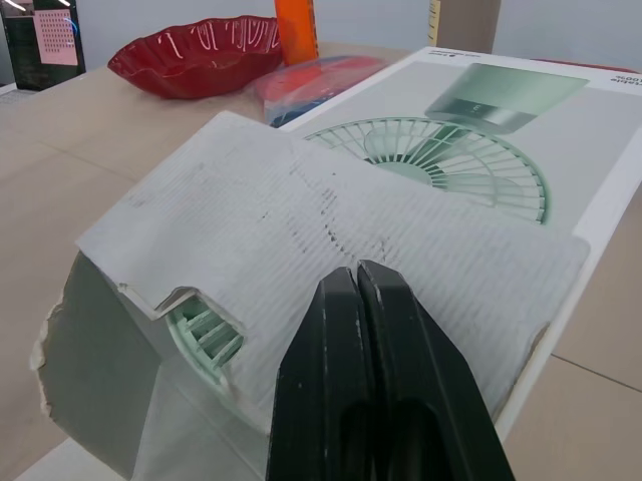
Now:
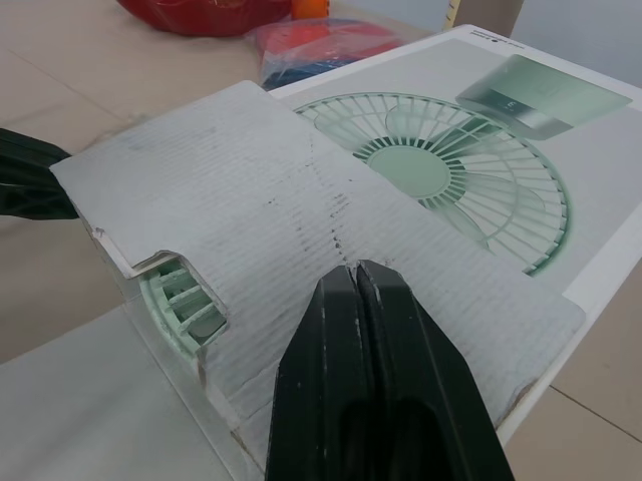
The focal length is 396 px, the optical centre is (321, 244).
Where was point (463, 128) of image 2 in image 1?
[436, 137]
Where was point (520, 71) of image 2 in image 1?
[480, 77]
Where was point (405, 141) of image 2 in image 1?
[385, 159]
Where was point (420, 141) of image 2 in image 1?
[399, 156]
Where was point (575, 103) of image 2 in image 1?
[536, 94]
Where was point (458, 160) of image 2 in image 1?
[436, 166]
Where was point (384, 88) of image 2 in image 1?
[360, 116]
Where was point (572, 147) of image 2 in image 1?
[538, 134]
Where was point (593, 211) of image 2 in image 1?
[564, 187]
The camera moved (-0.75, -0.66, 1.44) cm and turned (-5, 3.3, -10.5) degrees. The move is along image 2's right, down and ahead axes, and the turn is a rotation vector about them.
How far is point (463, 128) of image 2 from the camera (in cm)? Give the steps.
In image 1: (436, 137)
Lens distortion: small
Corrected for the turn = (436, 137) rotated by (5, -3.3, 10.5) degrees = (435, 122)
Shift in x = 435 - 463 = -28 px
Pixels from centre = 435 - 321 = 114 px
Depth = (focal length × move right - pixels from centre × move ahead) / shift = (396 × (-0.75) - 114 × 1.44) / (-28) = (-297 - 164.16) / (-28) = -461.16 / (-28) = 16.5 cm
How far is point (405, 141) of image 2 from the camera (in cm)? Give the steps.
In image 1: (385, 159)
Lens distortion: small
Corrected for the turn = (385, 159) rotated by (5, -3.3, 10.5) degrees = (381, 134)
Shift in x = 381 - 405 = -24 px
Pixels from centre = 381 - 321 = 60 px
Depth = (focal length × move right - pixels from centre × move ahead) / shift = (396 × (-0.75) - 60 × 1.44) / (-24) = (-297 - 86.4) / (-24) = -383.4 / (-24) = 16.0 cm
